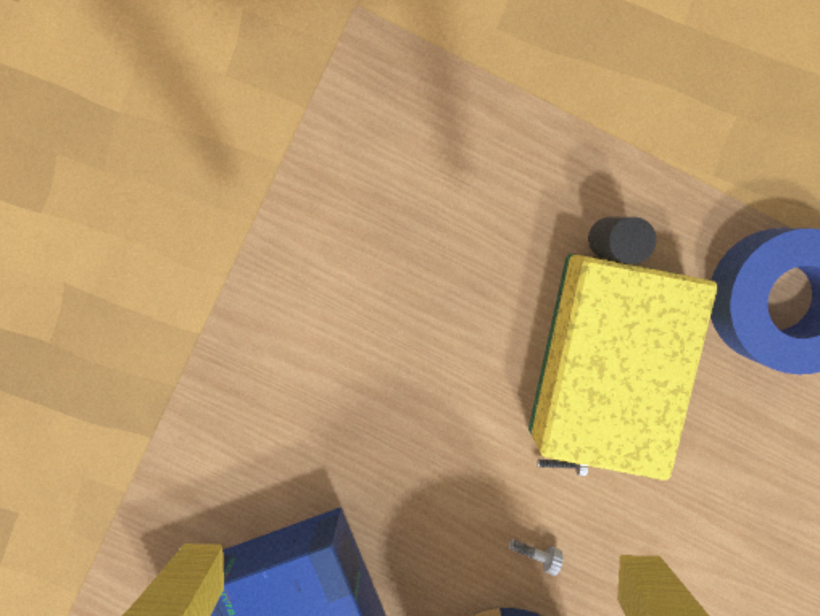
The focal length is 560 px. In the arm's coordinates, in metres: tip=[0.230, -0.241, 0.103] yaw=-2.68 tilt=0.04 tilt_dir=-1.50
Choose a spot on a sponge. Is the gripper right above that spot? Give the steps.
Sponge: pixel (621, 365)
Spot straight below the gripper: (415, 385)
Error right in the picture ≈ 0.087 m
Error up in the picture ≈ 0.018 m
Picture right, in the arm's axes = (cos(yaw), sin(yaw)) = (cos(-2.68), sin(-2.68)) = (-0.895, -0.445)
Picture up, in the arm's axes = (-sin(yaw), cos(yaw)) = (0.445, -0.895)
Move = error right × picture right + error up × picture up = 0.087 × (-0.895, -0.445) + 0.018 × (0.445, -0.895) = (-0.070, -0.055) m
Goal = tip + move = (0.230, -0.241) + (-0.070, -0.055) = (0.160, -0.296) m
Distance to move = √((-0.070)² + (-0.055)²) = 0.089 m
Lined up (within 0.02 m)? 0.089 ≥ 0.02, so no
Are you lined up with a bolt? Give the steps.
Bolt: pixel (564, 465)
Spot straight below the gripper: (415, 385)
Error right in the picture ≈ 0.071 m
Error up in the picture ≈ -0.035 m
Picture right, in the arm's axes = (cos(yaw), sin(yaw)) = (cos(-2.68), sin(-2.68)) = (-0.895, -0.445)
Picture up, in the arm's axes = (-sin(yaw), cos(yaw)) = (0.445, -0.895)
Move = error right × picture right + error up × picture up = 0.071 × (-0.895, -0.445) + (-0.035) × (0.445, -0.895) = (-0.079, 0.000) m
Goal = tip + move = (0.230, -0.241) + (-0.079, 0.000) = (0.151, -0.241) m
Distance to move = √((-0.079)² + 0.000²) = 0.079 m
Lined up (within 0.02 m)? 0.079 ≥ 0.02, so no
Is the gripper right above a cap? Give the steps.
Cap: pixel (622, 239)
Spot straight below the gripper: (415, 385)
Error right in the picture ≈ 0.086 m
Error up in the picture ≈ 0.071 m
Picture right, in the arm's axes = (cos(yaw), sin(yaw)) = (cos(-2.68), sin(-2.68)) = (-0.895, -0.445)
Picture up, in the arm's axes = (-sin(yaw), cos(yaw)) = (0.445, -0.895)
Move = error right × picture right + error up × picture up = 0.086 × (-0.895, -0.445) + 0.071 × (0.445, -0.895) = (-0.045, -0.102) m
Goal = tip + move = (0.230, -0.241) + (-0.045, -0.102) = (0.185, -0.343) m
Distance to move = √((-0.045)² + (-0.102)²) = 0.111 m
Lined up (within 0.02 m)? 0.111 ≥ 0.02, so no
